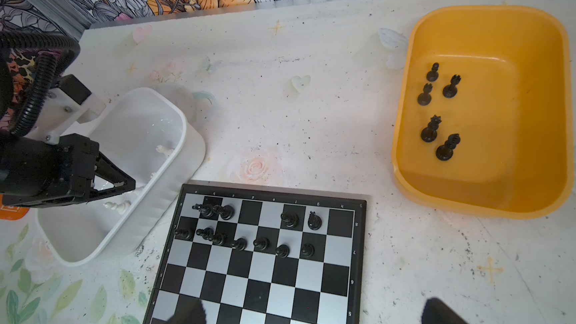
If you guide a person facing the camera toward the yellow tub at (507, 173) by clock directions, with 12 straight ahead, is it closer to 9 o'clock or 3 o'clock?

9 o'clock

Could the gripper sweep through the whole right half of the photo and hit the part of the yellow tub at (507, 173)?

yes

